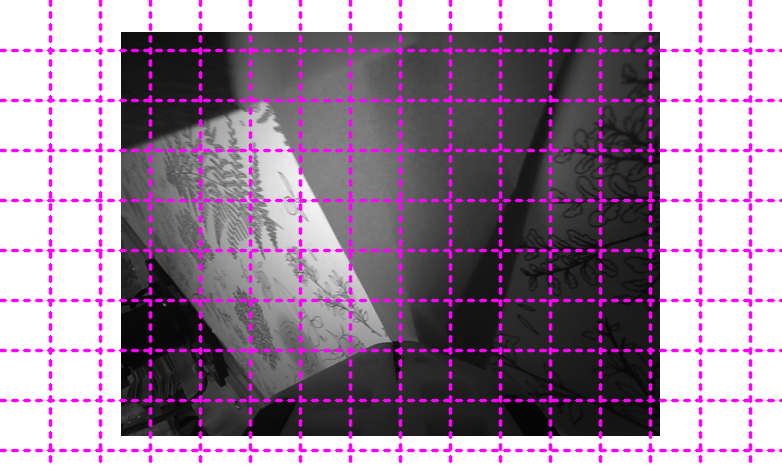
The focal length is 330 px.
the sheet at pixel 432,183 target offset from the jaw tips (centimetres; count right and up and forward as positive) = [0.8, 4.9, 0.7]
